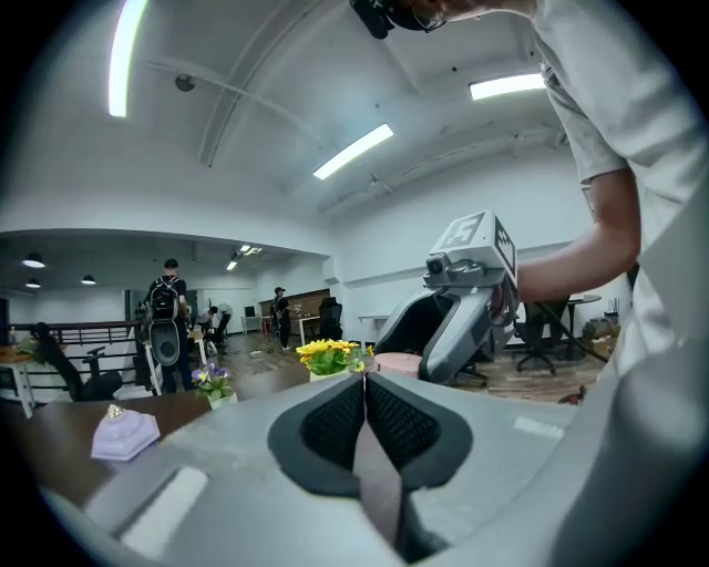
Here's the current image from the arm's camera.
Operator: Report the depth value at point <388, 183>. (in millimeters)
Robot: I'd estimate 2714 millimeters.
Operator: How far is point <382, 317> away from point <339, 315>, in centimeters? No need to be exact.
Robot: Best guess: 89 centimeters.
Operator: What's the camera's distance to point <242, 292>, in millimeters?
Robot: Roughly 5202 millimeters from the viewpoint.
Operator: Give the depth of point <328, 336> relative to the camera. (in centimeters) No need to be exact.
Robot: I'd say 294 centimeters.
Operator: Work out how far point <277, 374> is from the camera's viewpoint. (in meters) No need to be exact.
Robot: Roughly 0.61 meters.
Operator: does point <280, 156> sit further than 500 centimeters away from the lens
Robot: no
